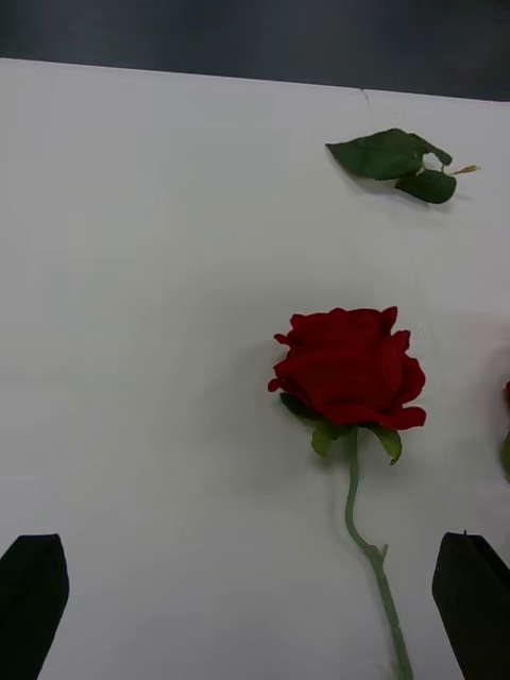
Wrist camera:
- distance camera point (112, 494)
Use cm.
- 22.6 cm.
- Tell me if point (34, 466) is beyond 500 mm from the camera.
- No.
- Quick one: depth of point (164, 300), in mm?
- 267 mm.
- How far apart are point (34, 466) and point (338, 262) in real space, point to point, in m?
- 0.232 m.
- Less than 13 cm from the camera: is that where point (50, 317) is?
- No.
